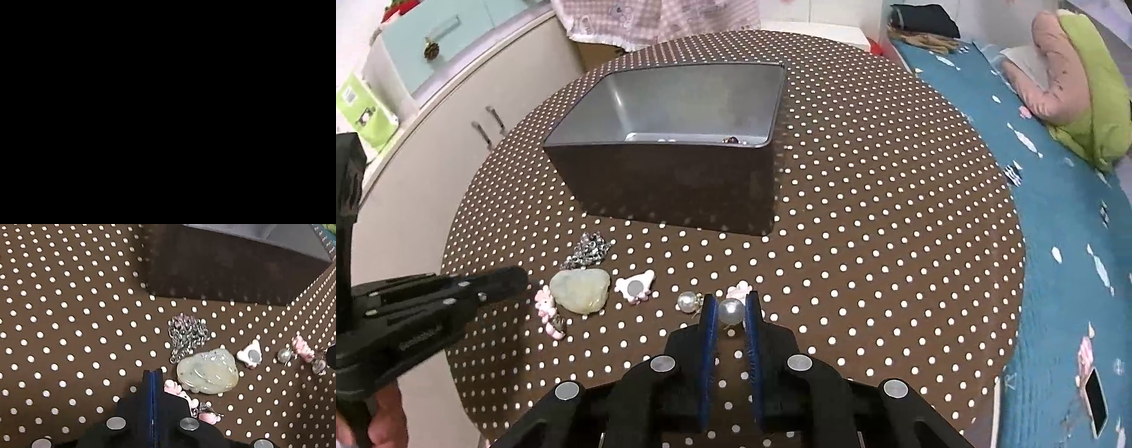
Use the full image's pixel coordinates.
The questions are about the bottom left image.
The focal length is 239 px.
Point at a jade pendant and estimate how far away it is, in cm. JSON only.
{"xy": [208, 375], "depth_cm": 14.6}
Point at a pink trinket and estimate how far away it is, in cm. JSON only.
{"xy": [303, 348], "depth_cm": 18.1}
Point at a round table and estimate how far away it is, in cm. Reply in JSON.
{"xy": [30, 298], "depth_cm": 15.3}
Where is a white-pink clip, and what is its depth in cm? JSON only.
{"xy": [250, 354], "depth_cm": 16.4}
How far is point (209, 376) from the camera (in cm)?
14.6
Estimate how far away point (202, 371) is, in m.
0.146
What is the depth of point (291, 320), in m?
0.202
